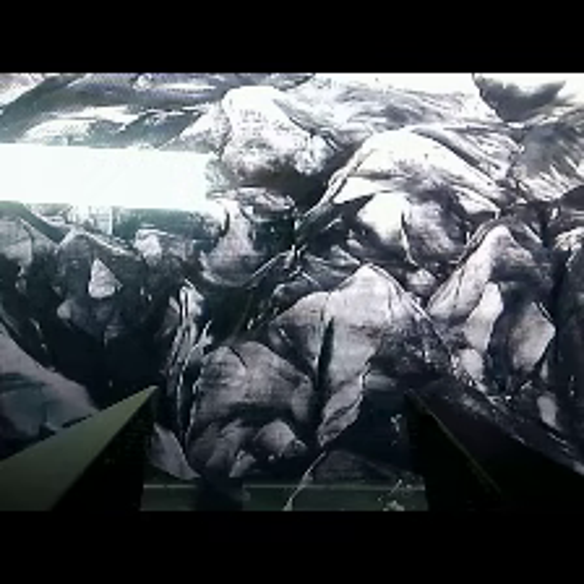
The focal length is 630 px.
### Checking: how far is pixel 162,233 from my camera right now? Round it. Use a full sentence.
The depth at pixel 162,233 is 29 cm.

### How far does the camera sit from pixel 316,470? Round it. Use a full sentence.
The z-distance from the camera to pixel 316,470 is 34 cm.

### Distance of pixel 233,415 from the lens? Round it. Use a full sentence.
The camera is separated from pixel 233,415 by 33 cm.

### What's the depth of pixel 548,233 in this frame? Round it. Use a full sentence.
The depth at pixel 548,233 is 29 cm.

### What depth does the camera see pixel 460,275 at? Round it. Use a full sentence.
From the lens, pixel 460,275 is about 29 cm away.

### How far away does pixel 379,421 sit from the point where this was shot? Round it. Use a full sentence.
The camera's distance to pixel 379,421 comes out to 32 cm.

